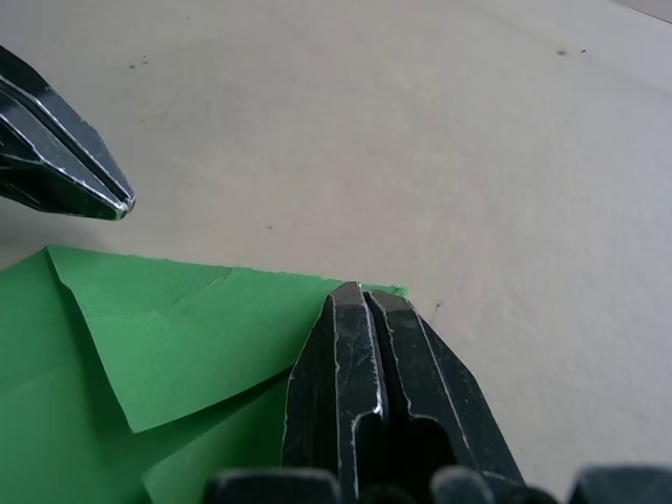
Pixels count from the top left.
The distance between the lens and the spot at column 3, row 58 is 106 mm.
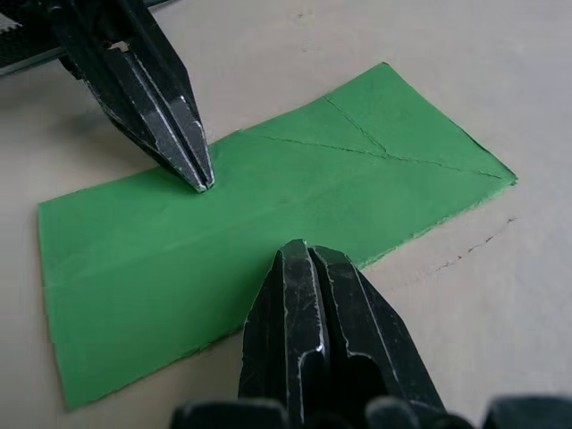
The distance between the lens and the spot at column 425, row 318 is 95 mm.
